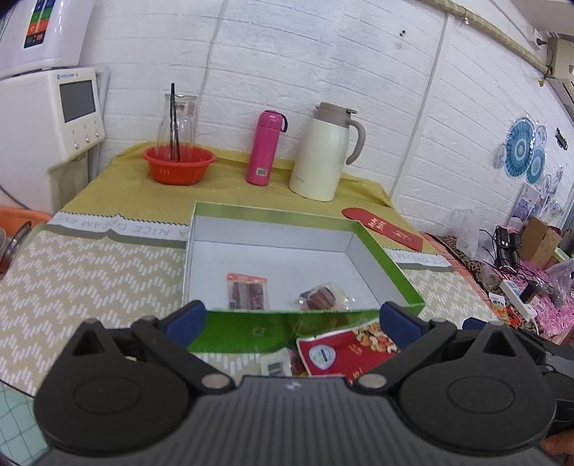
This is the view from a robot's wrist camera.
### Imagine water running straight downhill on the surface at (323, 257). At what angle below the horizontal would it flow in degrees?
~4°

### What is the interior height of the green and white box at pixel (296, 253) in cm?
~6 cm

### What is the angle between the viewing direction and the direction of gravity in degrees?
~62°

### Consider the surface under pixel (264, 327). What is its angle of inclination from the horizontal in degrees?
~88°

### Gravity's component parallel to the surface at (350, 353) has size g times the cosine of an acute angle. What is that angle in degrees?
~68°

